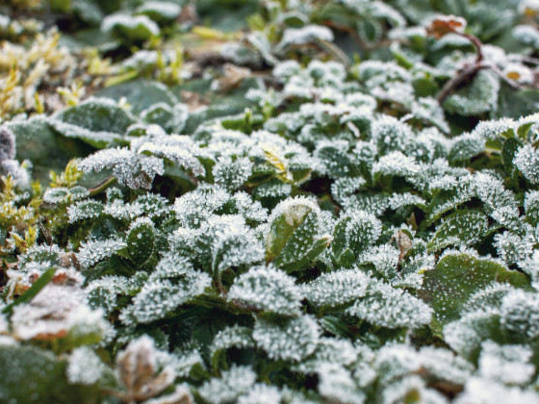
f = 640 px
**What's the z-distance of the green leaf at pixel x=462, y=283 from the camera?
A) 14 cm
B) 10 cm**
A) 14 cm

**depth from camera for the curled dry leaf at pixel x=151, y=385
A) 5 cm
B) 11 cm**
B) 11 cm

